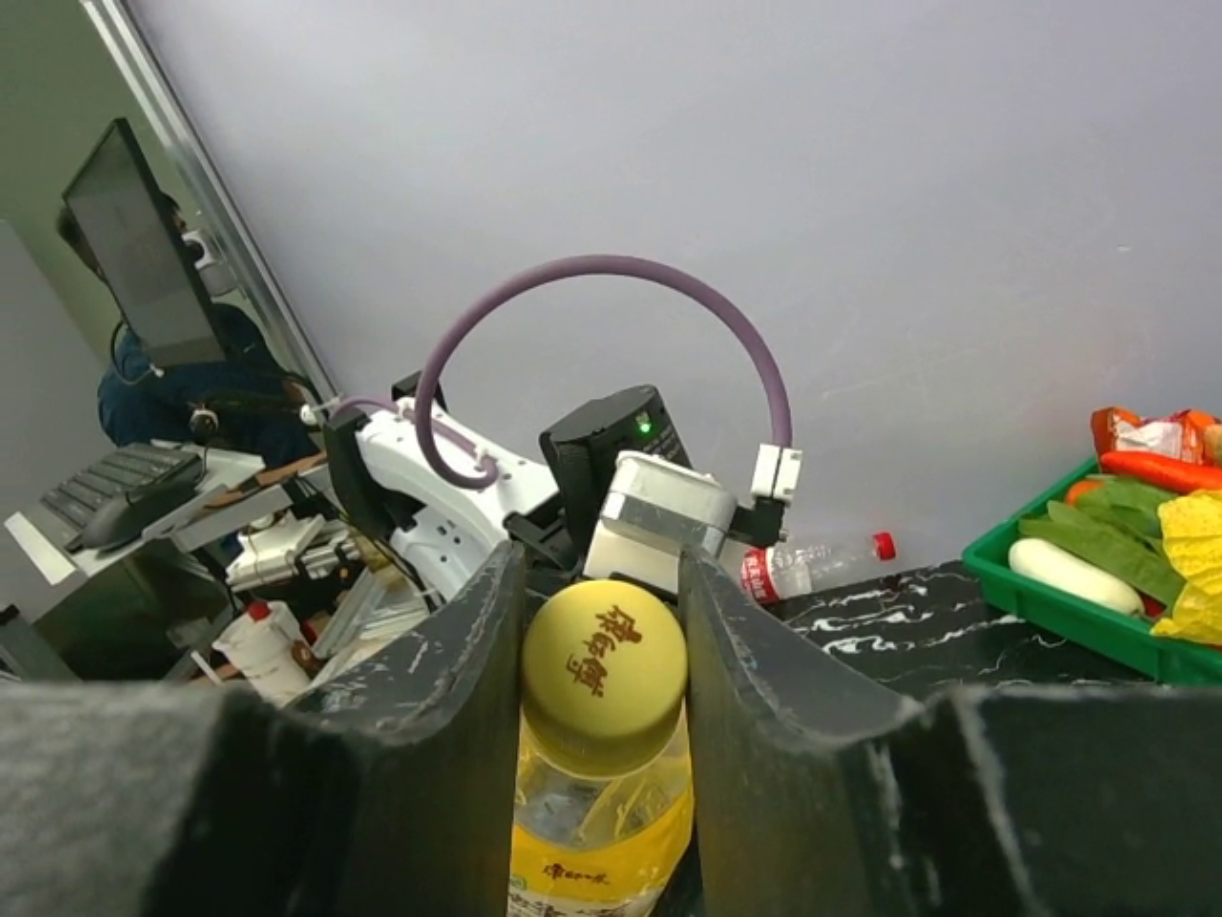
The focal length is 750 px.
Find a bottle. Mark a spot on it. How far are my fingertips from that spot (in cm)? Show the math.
Where the fingertips would meet: at (609, 564), depth ≈ 14.9 cm
Bottle: at (783, 572), depth ≈ 85.3 cm
Forward = object depth - fingertip depth = 85.3 - 14.9 = 70.4 cm
Right of the fingertips ≈ 19.0 cm
Down from the fingertips ≈ 10.1 cm
Distance = √(forward² + right² + down²) = √(70.4² + 19.0² + 10.1²) = 73.6 cm
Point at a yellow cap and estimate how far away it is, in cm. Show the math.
Pixel: (604, 650)
Edge pixels: (604, 581), (604, 776)
Span in pixels = 776 - 581 = 195 px
True span ≈ 3.1 cm
Depth = focal length · true span / span in pixels = 750 · 3.1 / 195 = 11.9 cm
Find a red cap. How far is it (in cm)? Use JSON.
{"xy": [884, 545], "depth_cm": 83.4}
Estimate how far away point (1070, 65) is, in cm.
65.1
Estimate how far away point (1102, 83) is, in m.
0.653
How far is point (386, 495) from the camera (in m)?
0.587
